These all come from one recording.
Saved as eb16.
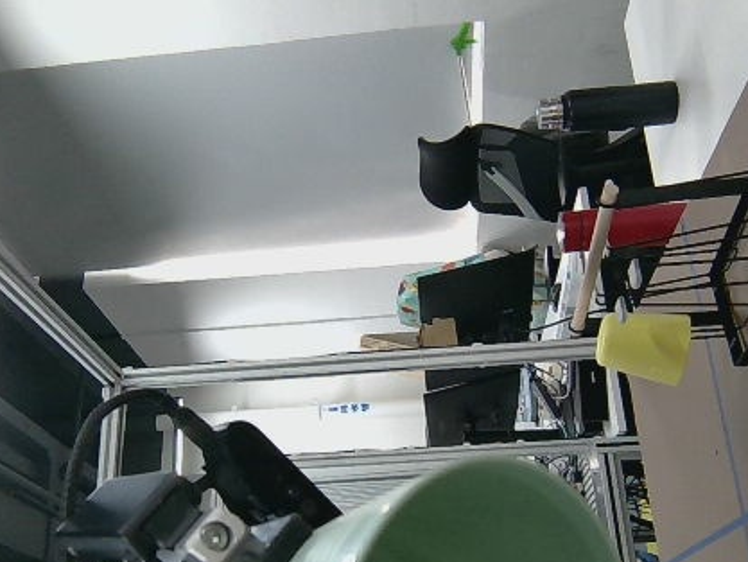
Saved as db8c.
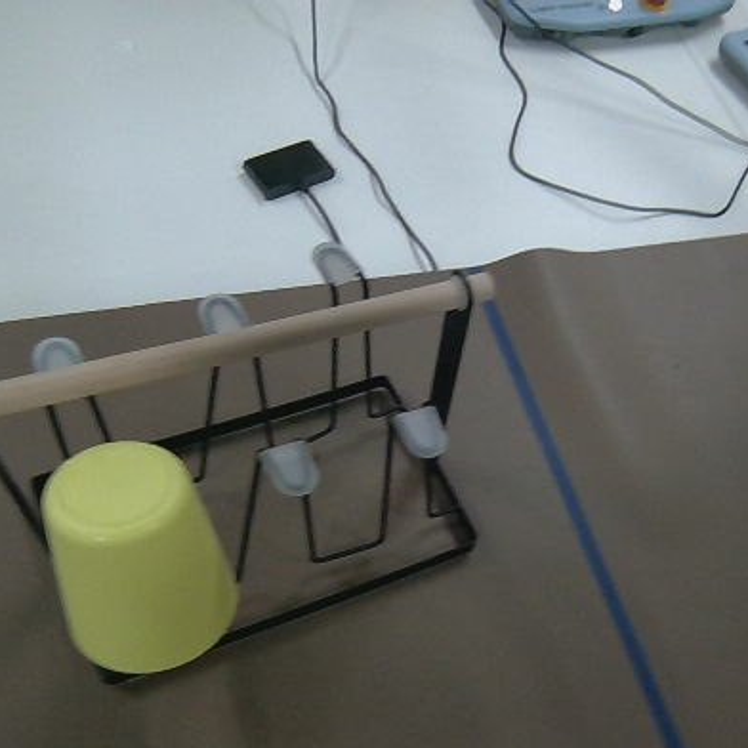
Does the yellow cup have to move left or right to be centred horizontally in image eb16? left
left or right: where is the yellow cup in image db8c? left
